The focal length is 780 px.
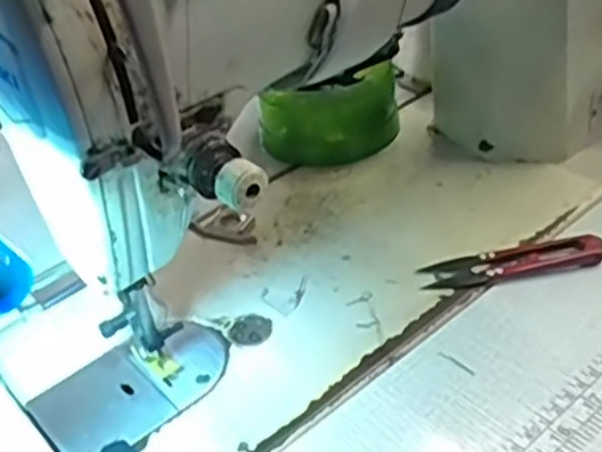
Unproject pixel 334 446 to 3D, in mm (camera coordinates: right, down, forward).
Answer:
(15, 101, 358)

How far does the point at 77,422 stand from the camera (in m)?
0.388

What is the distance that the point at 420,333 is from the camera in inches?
16.10

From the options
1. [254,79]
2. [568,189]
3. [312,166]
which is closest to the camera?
[254,79]

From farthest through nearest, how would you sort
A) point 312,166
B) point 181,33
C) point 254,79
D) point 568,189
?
point 312,166 → point 568,189 → point 254,79 → point 181,33

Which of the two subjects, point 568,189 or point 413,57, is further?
point 413,57

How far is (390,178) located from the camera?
1.730 feet

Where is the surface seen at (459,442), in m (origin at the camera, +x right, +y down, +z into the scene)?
(0.071, 0.097, 0.351)

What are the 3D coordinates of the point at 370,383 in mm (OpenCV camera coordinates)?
(34, 78, 386)

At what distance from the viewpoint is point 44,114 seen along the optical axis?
0.930 feet

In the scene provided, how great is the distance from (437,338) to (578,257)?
9.9 cm

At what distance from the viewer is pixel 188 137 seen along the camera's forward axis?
1.042 ft

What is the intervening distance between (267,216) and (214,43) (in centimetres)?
20.6

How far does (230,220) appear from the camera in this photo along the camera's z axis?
1.637 ft

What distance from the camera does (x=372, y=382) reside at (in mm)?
386

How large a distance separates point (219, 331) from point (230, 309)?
17 millimetres

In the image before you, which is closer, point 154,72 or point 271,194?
point 154,72

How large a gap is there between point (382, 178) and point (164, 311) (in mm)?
176

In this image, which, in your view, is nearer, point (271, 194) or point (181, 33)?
point (181, 33)

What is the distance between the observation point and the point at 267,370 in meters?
0.399

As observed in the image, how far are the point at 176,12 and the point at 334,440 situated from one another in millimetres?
201

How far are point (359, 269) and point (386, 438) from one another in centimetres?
11.9

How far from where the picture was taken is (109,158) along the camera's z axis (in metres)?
0.297
